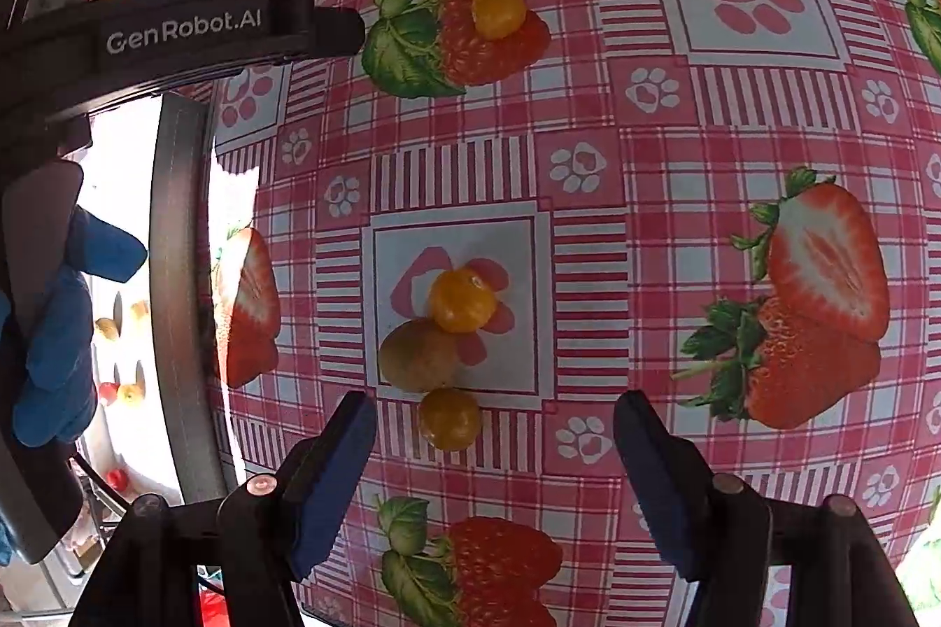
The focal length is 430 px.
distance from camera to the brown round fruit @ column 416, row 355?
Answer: 13.8 cm
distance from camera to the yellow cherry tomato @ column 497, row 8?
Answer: 13.3 cm
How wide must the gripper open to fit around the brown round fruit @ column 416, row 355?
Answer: 2.7 cm
